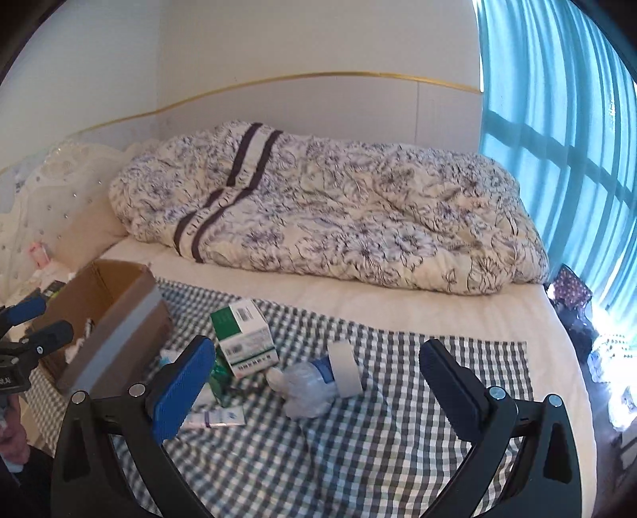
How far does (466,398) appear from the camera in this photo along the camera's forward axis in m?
0.062

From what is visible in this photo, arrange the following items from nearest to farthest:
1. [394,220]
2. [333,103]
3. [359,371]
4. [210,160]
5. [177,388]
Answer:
[177,388], [359,371], [394,220], [210,160], [333,103]

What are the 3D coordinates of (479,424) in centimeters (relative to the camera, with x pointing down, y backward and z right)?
(4.8, -5.2, 5.0)

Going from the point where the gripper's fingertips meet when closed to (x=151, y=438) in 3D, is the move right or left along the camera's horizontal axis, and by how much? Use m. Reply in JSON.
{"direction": "left", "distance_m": 0.046}

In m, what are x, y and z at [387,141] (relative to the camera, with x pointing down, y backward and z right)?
(-0.616, -1.052, 0.339)

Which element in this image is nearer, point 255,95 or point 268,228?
point 268,228

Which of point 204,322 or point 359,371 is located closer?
point 359,371

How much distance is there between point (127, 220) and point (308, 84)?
3.490 feet

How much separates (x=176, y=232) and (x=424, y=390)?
0.755 meters

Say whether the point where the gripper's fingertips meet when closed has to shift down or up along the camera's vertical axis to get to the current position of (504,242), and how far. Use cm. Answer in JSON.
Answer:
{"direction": "up", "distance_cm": 9.1}

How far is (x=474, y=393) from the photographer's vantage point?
0.062 metres

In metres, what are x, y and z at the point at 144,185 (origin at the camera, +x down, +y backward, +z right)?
(-0.328, -0.764, -0.698)

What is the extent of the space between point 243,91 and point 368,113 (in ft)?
2.371

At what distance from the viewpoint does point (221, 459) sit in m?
0.229

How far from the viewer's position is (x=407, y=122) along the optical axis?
973 millimetres

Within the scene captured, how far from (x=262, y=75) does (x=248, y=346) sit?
136.5cm

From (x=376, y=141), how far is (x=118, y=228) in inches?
49.77

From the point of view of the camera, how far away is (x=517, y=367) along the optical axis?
29.5 centimetres

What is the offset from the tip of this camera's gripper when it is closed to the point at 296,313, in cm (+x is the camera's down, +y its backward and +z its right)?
(5.1, -33.5, -4.3)

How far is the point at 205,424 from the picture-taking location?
0.873ft

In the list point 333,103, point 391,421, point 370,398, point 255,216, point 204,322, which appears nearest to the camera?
point 391,421

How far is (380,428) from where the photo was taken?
26.6 cm

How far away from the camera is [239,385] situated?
33.7 cm

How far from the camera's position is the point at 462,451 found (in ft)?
0.706

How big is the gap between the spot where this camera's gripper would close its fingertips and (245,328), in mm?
228

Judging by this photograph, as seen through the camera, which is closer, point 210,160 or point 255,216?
point 255,216

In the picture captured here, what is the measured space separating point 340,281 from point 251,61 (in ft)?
4.356
